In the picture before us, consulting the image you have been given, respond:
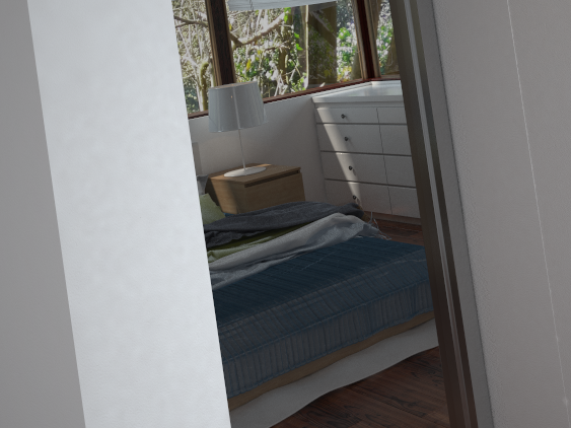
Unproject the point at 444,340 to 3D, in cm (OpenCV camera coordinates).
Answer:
(37, 29, 215)

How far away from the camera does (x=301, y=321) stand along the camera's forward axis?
3878mm

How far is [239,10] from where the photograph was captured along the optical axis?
637 centimetres

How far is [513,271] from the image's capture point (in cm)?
198

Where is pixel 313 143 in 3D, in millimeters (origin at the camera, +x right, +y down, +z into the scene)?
(208, -517, 6715)

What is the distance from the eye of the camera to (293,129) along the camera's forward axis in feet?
21.7

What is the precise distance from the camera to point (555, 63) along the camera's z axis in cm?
172

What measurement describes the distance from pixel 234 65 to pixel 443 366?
454cm

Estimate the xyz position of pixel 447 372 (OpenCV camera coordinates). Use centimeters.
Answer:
(38, 36, 218)

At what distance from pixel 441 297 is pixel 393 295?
1.98 meters

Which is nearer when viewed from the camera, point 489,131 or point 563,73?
point 563,73

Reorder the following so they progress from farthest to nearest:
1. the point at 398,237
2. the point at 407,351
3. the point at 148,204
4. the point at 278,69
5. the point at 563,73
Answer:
the point at 278,69 > the point at 398,237 > the point at 407,351 > the point at 563,73 > the point at 148,204

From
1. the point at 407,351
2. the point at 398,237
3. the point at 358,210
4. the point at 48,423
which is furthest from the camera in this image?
the point at 398,237

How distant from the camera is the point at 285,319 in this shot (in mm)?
3868

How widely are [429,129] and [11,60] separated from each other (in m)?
1.22

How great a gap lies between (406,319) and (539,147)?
236 cm

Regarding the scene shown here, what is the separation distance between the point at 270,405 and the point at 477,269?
176 cm

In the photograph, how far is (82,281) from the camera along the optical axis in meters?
0.96

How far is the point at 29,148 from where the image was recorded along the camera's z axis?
0.97 m

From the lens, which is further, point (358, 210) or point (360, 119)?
point (360, 119)

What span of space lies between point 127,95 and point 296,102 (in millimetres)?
5684

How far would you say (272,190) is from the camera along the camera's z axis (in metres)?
5.80

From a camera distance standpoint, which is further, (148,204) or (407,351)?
(407,351)
